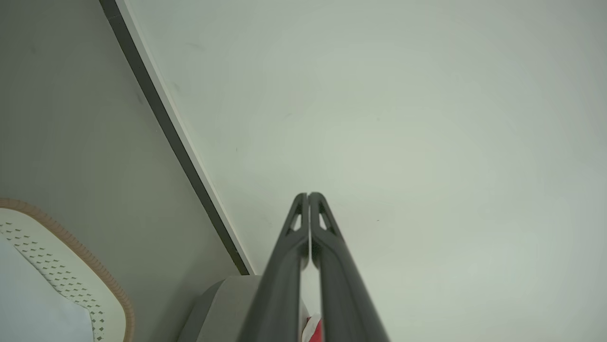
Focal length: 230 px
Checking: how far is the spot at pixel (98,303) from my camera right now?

13.5 inches

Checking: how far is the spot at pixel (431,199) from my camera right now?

28.6 inches

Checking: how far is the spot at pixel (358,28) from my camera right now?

19.8 inches

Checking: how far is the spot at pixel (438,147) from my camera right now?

25.0 inches

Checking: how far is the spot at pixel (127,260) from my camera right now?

20.3 inches

